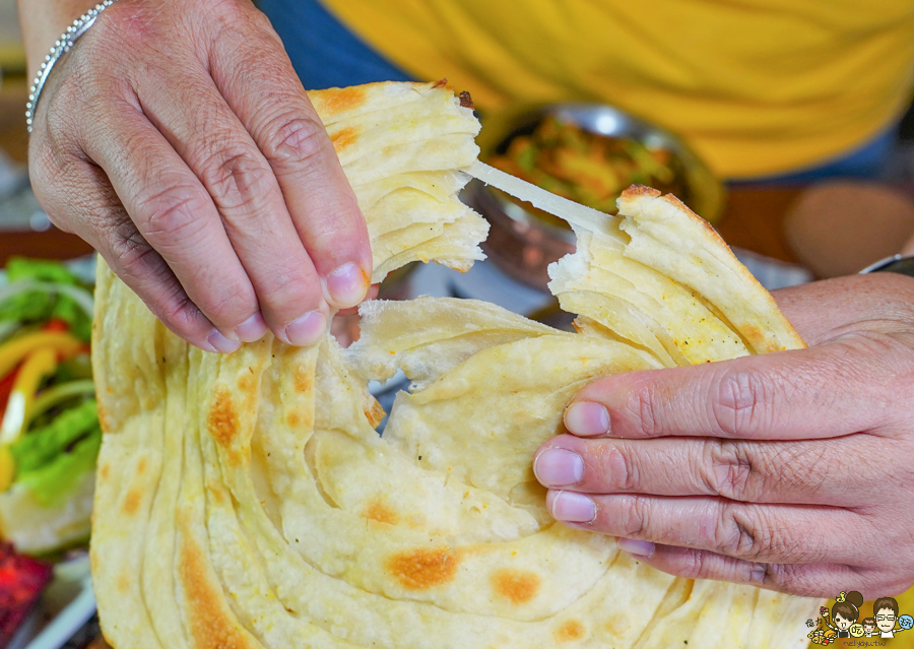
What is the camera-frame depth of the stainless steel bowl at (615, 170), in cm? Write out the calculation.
Edges: (470, 196), (724, 196)
Real size across the line of sight ≈ 12.6 cm
Size in the image = 724 − 470 = 254 px
Focal length ≈ 1400 px
Distance from the camera = focal length × real size / size in the image = 1400 × 12.6 / 254 = 69.4 cm
